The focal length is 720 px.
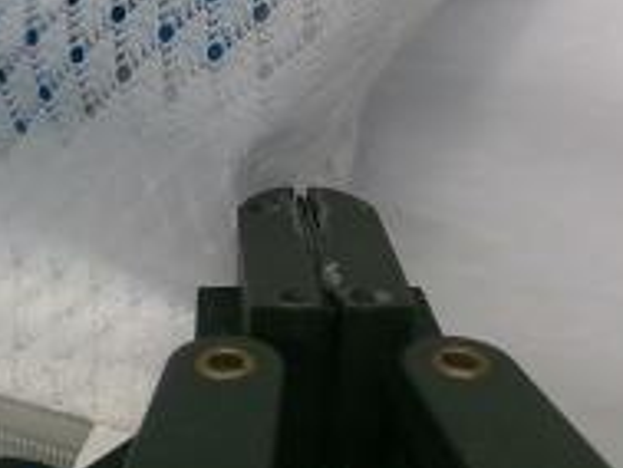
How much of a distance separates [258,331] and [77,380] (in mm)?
68

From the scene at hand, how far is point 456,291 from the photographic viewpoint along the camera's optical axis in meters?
0.136

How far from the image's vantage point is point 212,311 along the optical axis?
0.089m

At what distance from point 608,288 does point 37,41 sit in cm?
10.8

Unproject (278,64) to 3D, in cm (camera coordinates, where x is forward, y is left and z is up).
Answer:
(10.9, 0.5, 2.6)

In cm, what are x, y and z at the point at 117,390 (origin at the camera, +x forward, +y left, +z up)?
(13.1, 3.6, -2.9)

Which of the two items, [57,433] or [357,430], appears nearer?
[357,430]

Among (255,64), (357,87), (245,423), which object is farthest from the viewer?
(357,87)

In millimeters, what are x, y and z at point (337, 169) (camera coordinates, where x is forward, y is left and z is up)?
(135, -5, 12)

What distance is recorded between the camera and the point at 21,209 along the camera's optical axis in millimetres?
132

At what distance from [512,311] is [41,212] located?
89 millimetres

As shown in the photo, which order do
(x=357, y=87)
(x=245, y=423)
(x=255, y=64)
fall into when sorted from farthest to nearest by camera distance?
1. (x=357, y=87)
2. (x=255, y=64)
3. (x=245, y=423)

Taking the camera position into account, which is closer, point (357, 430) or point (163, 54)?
point (357, 430)

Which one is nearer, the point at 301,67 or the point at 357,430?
the point at 357,430

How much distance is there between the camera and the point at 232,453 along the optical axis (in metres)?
0.060

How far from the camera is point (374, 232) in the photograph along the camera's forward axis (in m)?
0.094

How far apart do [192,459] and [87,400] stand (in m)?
0.080

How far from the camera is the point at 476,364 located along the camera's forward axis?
0.242 ft

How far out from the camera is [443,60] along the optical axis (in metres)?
0.144

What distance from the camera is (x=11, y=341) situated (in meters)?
0.133

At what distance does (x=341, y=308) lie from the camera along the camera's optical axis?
7.8cm
